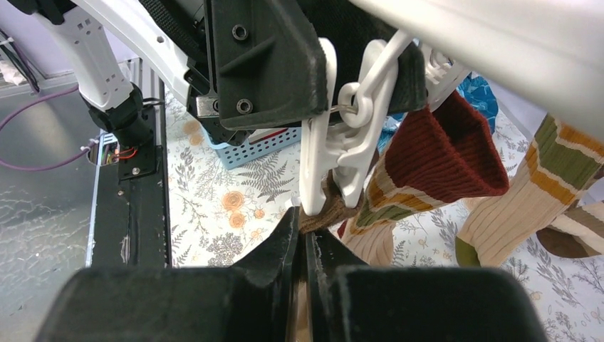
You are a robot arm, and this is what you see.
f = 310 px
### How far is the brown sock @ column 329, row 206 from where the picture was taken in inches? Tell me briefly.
Roughly 4.0 inches.

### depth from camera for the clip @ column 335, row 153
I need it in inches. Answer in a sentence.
The camera is 3.4 inches from the clip @ column 335, row 153.

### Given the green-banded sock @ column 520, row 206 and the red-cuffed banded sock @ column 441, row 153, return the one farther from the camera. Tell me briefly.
Looks like the green-banded sock.

